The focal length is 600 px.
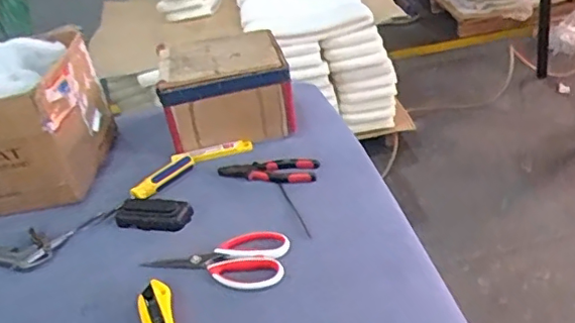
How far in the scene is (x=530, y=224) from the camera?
6.194 ft

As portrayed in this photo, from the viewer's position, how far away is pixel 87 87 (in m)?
1.00

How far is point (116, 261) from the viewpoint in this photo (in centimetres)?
79.6

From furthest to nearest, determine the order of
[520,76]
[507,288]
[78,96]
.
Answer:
1. [520,76]
2. [507,288]
3. [78,96]

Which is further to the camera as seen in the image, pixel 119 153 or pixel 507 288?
pixel 507 288

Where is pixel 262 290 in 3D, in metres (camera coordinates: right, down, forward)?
(-0.029, 0.153, 0.713)

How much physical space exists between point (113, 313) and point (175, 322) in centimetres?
9.8

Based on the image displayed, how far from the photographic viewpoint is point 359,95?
213.5 cm

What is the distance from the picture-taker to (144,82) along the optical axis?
224.3 cm

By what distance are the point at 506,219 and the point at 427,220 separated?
251 mm

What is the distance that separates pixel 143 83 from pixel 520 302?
4.836 feet

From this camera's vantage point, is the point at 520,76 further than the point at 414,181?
Yes

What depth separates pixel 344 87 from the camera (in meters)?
2.11

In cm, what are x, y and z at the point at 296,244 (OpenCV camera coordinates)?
(1.1, 10.8, 77.3)

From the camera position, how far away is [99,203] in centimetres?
93.1

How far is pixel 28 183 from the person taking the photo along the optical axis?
3.077ft

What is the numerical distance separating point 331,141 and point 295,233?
23.0 cm

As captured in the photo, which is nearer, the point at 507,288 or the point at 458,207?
the point at 507,288

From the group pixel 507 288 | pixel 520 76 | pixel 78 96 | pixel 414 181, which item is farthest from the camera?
pixel 520 76

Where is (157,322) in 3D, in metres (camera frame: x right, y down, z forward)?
(-0.146, 0.181, 0.672)

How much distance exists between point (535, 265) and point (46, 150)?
4.577 feet

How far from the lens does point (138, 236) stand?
0.85m

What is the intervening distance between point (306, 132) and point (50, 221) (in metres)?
0.43
